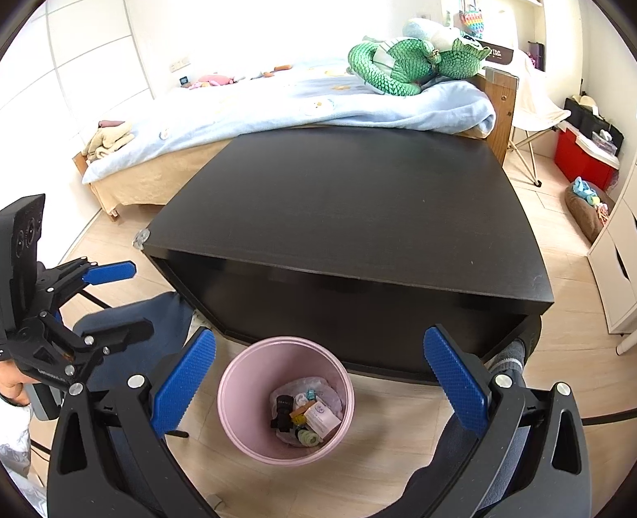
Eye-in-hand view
Out of the wood floor at (x=399, y=421) and the surface at (x=226, y=124), closest to the camera is the wood floor at (x=399, y=421).
In the real scene, the wood floor at (x=399, y=421) and the surface at (x=498, y=303) are separated by 15.4 inches, point to point.
As far as I can tell, the surface at (x=504, y=104) is 13.3 inches from the camera.
The distance separating the surface at (x=496, y=362) and the surface at (x=335, y=379) is roughly 12.7 inches.
